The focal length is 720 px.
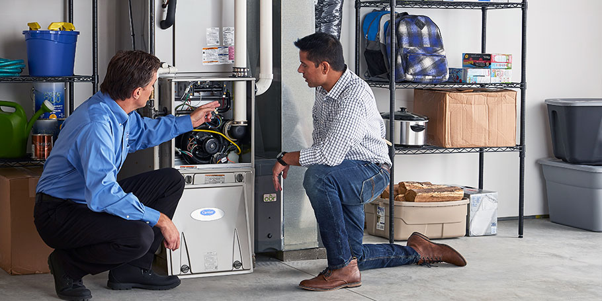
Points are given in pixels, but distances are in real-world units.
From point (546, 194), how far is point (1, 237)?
4036mm

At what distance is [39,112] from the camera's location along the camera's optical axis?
13.1 ft

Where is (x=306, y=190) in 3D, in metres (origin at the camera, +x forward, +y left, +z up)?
(3.65, -0.03, -0.20)

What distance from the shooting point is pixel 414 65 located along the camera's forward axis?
470 centimetres

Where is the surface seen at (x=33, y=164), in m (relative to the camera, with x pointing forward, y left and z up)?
(4.16, 1.55, -0.08)

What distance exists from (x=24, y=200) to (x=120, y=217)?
3.11 feet

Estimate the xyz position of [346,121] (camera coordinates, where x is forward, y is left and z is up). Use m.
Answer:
(3.53, -0.23, 0.14)

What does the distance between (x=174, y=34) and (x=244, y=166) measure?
795mm

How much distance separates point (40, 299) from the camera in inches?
131

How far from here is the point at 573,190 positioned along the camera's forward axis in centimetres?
529

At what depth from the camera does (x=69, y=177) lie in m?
3.11

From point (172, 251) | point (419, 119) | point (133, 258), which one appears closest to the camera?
point (133, 258)

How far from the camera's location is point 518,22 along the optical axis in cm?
550

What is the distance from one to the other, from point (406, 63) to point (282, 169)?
1.44 meters

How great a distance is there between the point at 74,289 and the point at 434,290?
1733mm

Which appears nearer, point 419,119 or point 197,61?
point 197,61

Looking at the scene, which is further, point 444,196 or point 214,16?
point 444,196

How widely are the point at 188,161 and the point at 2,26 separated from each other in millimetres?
1409

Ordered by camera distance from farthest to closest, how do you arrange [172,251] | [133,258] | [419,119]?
1. [419,119]
2. [172,251]
3. [133,258]

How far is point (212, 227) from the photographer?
12.4 feet

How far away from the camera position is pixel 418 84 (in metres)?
4.75

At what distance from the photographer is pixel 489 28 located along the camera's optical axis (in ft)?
17.8
